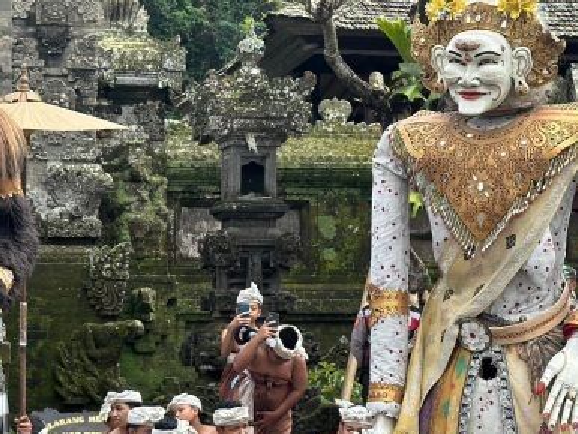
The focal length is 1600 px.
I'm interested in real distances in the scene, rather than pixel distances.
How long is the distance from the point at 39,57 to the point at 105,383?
4476 mm

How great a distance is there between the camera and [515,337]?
14.8ft

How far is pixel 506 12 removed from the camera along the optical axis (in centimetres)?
472

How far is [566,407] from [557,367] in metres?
0.11

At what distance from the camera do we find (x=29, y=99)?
1292cm

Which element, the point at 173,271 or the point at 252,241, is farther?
the point at 173,271

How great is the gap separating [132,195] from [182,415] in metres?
7.64

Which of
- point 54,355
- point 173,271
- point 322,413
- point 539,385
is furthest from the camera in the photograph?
point 173,271

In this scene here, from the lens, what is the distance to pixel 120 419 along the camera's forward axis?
9602 millimetres

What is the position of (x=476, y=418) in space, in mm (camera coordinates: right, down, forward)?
(522, 561, 4511)

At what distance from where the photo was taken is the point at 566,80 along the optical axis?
17092mm

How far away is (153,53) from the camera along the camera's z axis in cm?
1803

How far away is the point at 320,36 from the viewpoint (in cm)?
2114

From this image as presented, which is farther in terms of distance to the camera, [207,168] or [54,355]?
[207,168]

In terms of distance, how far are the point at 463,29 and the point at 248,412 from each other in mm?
5852

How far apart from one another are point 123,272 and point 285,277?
2.85 m

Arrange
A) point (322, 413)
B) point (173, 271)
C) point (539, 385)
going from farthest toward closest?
point (173, 271), point (322, 413), point (539, 385)

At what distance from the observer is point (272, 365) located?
1077cm

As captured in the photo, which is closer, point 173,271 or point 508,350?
point 508,350

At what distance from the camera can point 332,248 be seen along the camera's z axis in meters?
17.0

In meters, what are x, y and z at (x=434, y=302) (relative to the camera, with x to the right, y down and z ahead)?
(0.42, 0.25, 4.69)

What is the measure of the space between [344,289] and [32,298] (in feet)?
9.63

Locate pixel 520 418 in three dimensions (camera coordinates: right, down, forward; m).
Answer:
(0.63, 0.55, 4.45)
